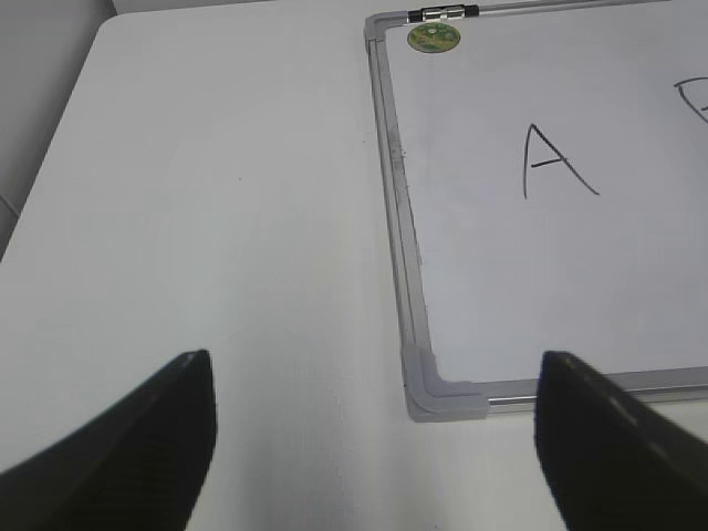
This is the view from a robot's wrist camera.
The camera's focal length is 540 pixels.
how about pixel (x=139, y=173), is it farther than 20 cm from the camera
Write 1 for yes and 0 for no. 1
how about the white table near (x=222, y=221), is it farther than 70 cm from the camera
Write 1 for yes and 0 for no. 0
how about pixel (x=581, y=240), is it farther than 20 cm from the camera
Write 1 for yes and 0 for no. 1
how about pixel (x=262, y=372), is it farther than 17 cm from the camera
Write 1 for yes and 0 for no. 1
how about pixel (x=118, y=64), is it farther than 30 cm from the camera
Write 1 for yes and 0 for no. 1
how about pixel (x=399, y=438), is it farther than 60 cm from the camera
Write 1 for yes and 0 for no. 0
